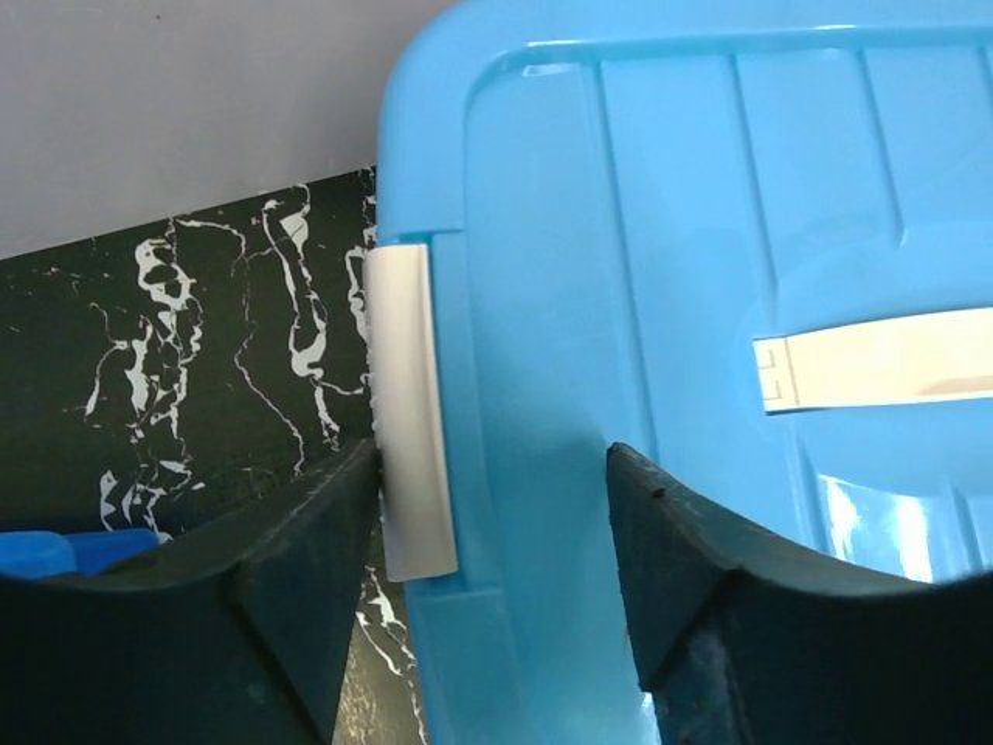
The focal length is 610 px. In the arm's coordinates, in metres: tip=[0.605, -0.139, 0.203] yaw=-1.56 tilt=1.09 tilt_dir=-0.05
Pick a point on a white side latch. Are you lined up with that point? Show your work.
White side latch: at (419, 536)
Spot straight below the gripper: (490, 456)
Offset right in the picture ≈ -0.017 m
Offset up in the picture ≈ -0.019 m
Picture right, in the arm's axes = (cos(yaw), sin(yaw)) = (cos(-1.56), sin(-1.56)) = (0.011, -1.000)
Picture up, in the arm's axes = (-sin(yaw), cos(yaw)) = (1.000, 0.011)
Move = offset right × picture right + offset up × picture up = -0.017 × (0.011, -1.000) + (-0.019) × (1.000, 0.011) = (-0.019, 0.017) m
New position = tip + move = (0.605, -0.139) + (-0.019, 0.017) = (0.586, -0.122) m
Distance to move = √((-0.019)² + 0.017²) = 0.025 m
Lined up (within 0.02 m)? 0.025 ≥ 0.02, so no
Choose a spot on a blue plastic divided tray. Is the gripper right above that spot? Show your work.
Blue plastic divided tray: at (643, 187)
Spot straight below the gripper: (490, 456)
Offset right in the picture ≈ 0.040 m
Offset up in the picture ≈ 0.075 m
Picture right, in the arm's axes = (cos(yaw), sin(yaw)) = (cos(-1.56), sin(-1.56)) = (0.011, -1.000)
Picture up, in the arm's axes = (-sin(yaw), cos(yaw)) = (1.000, 0.011)
Move = offset right × picture right + offset up × picture up = 0.040 × (0.011, -1.000) + 0.075 × (1.000, 0.011) = (0.075, -0.039) m
New position = tip + move = (0.605, -0.139) + (0.075, -0.039) = (0.680, -0.178) m
Distance to move = √(0.075² + (-0.039)²) = 0.085 m
Lined up (within 0.02 m)? 0.085 ≥ 0.02, so no
